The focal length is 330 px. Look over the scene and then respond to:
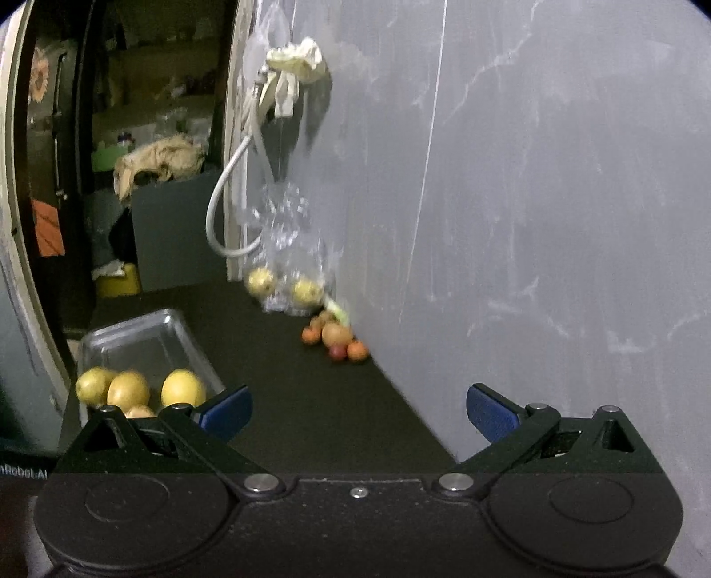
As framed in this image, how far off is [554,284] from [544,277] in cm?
1.1

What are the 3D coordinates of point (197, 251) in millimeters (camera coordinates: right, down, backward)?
(-656, -228, -1199)

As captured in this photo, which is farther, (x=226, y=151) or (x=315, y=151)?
(x=226, y=151)

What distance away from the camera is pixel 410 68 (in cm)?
31.8

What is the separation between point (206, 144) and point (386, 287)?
165.0 centimetres

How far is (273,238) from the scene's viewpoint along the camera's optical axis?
1.859 ft

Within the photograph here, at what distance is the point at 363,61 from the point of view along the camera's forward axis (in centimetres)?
39.9

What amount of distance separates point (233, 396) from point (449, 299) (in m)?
0.274

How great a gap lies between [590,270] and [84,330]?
6.785 ft

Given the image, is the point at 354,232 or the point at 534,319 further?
the point at 354,232

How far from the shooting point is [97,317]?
0.488m

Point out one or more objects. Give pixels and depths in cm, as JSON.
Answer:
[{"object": "tray", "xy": [133, 343], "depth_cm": 45.3}, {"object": "small fruits", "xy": [336, 340], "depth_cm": 50.1}]

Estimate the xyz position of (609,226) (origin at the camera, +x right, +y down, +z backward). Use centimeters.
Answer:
(17.0, -5.7, -17.6)

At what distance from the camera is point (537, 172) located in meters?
0.220

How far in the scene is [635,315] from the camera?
0.550ft

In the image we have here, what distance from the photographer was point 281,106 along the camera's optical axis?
0.611m

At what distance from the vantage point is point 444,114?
11.63 inches

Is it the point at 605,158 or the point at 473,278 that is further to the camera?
the point at 473,278
